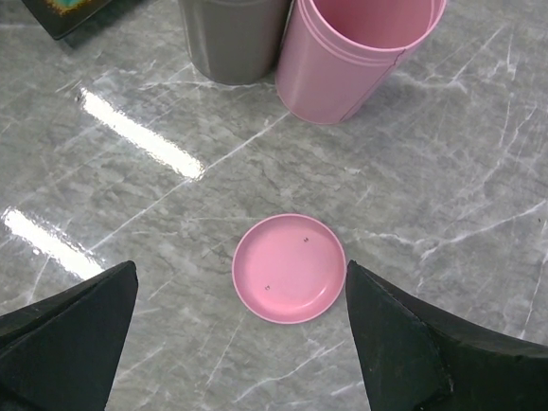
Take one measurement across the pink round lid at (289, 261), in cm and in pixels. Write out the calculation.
Physical span ≈ 11.0 cm
Endpoints: (289, 214), (289, 323)
Span in pixels = 323 − 214 = 109 px
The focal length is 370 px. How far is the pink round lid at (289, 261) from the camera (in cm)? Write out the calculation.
Distance = focal length × physical span / span in pixels = 370 × 11.0 / 109 = 37.3 cm
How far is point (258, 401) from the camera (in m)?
0.388
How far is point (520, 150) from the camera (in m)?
0.423
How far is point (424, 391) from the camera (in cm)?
7.9
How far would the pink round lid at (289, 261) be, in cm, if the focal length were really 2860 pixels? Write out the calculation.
Distance = focal length × physical span / span in pixels = 2860 × 11.0 / 109 = 288.6 cm
